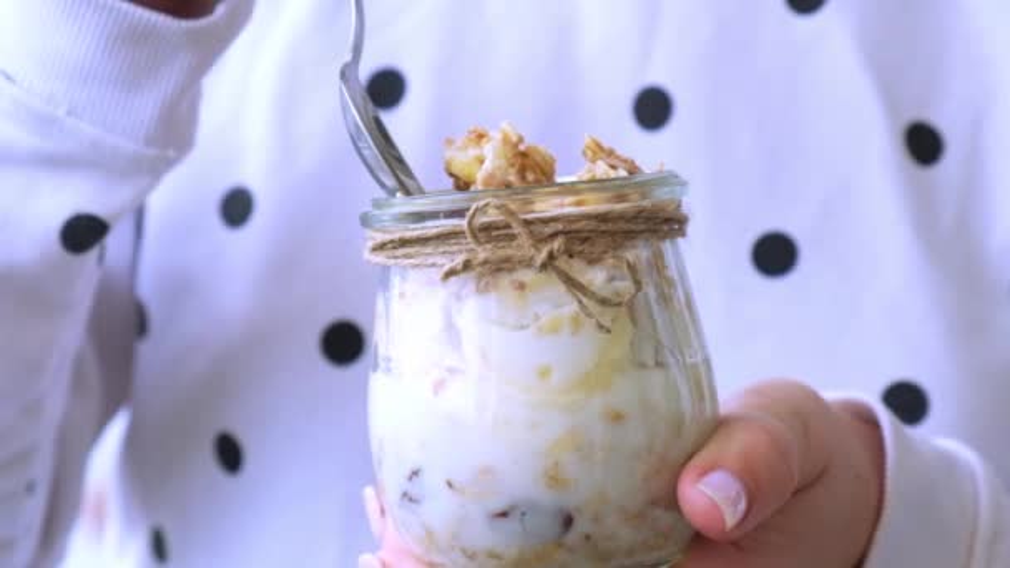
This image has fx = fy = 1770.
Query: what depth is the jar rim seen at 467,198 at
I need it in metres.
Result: 0.429 metres
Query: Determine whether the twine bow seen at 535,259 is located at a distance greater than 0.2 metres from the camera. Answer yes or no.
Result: Yes
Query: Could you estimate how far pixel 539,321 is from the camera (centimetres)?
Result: 42.8 centimetres
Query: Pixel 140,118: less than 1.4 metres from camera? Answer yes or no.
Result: Yes
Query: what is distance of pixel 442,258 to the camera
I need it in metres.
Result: 0.435 metres
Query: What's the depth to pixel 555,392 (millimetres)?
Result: 424 millimetres
